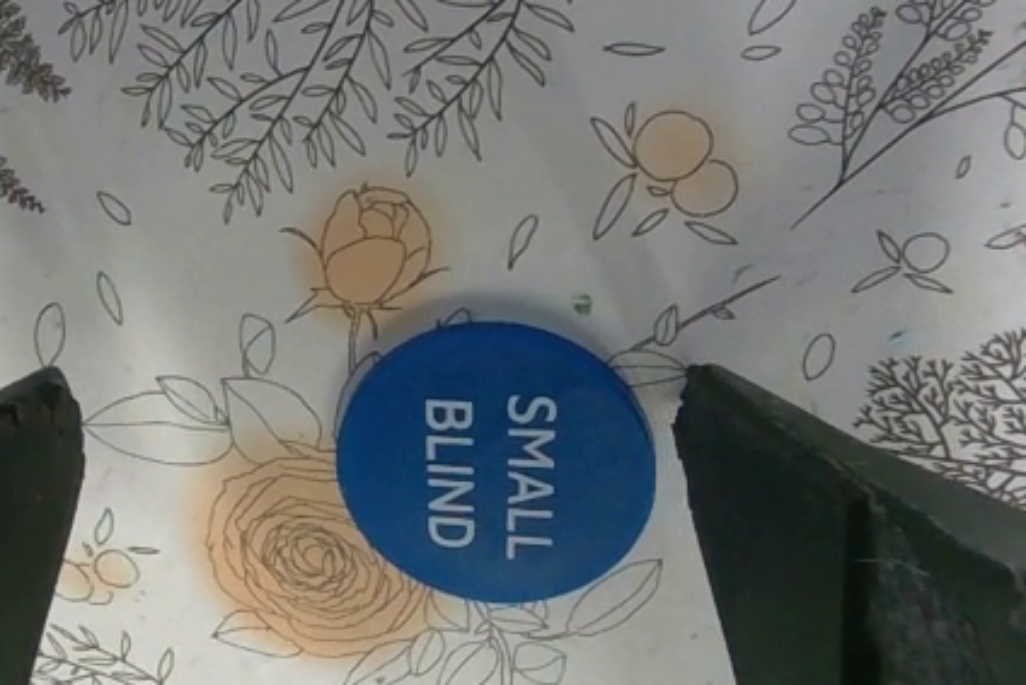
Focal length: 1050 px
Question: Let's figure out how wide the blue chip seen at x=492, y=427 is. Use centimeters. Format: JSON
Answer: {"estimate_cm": 4.8}

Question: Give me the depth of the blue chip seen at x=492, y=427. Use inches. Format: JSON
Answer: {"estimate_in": 6.1}

